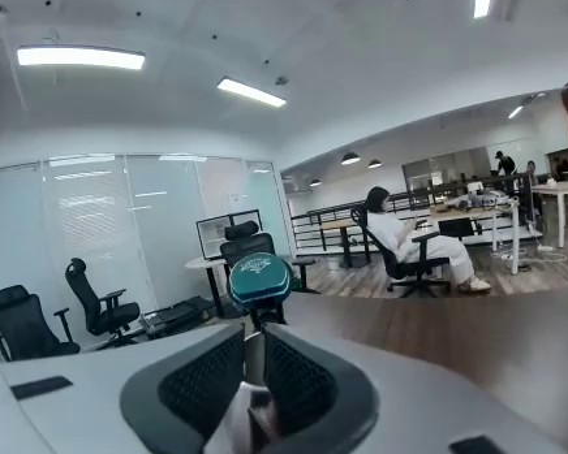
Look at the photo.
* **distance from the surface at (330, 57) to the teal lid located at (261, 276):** 4.28 meters
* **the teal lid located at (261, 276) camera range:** 0.25 meters
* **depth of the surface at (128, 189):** 2.11 meters
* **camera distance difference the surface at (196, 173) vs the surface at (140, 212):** 0.74 meters
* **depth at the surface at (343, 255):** 3.97 meters
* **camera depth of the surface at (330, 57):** 2.97 meters
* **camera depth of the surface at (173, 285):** 2.45 meters
